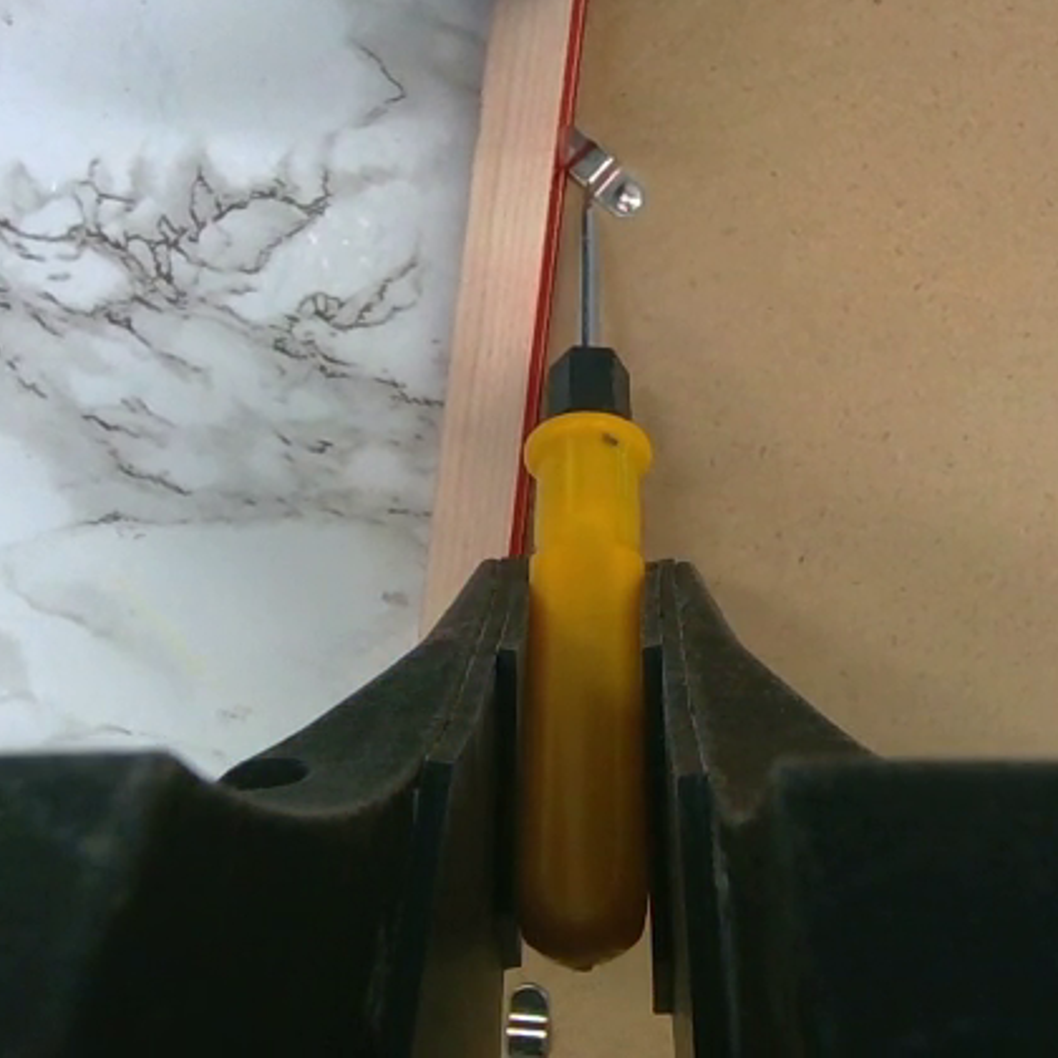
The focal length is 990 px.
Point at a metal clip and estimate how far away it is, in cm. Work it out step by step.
Location: (598, 175)
Endpoints: (567, 143), (637, 212)
Span in pixels = sqrt((637 - 567)^2 + (212 - 143)^2) = 98 px
Real span ≈ 2.0 cm
Distance from the camera = focal length * real span / span in pixels = 990 * 2.0 / 98 = 20.2 cm
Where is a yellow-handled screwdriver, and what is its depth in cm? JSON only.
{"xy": [583, 719], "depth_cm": 11.5}
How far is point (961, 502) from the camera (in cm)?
18.3
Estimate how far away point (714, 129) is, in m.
0.189
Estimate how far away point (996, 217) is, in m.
0.183
